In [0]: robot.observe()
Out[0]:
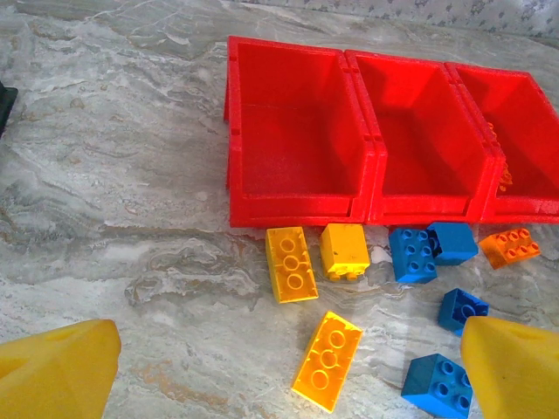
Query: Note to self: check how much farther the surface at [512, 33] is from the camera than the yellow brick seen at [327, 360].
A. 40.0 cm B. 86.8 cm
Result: A.
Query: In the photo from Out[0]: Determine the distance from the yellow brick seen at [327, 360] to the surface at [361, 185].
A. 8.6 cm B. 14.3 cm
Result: B.
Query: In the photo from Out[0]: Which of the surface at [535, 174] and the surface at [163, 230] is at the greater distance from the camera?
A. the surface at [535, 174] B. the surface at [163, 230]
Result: A.
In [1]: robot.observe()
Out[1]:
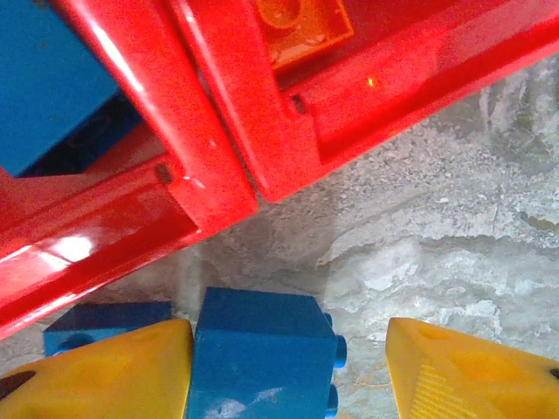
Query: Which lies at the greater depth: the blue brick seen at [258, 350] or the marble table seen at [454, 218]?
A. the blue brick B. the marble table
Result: B.
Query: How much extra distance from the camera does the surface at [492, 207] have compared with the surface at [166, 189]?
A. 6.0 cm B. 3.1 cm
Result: A.
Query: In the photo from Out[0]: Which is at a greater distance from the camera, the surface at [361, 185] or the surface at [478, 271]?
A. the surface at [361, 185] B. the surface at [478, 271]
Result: B.
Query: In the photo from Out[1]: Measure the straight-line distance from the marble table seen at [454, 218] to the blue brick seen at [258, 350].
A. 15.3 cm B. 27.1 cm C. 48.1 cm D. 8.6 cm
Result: D.
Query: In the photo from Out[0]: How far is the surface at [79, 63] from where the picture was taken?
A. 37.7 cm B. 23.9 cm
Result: A.
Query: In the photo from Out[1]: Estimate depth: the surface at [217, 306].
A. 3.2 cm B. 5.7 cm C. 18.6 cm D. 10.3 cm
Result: D.
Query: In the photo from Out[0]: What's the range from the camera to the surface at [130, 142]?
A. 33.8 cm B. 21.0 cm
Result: A.
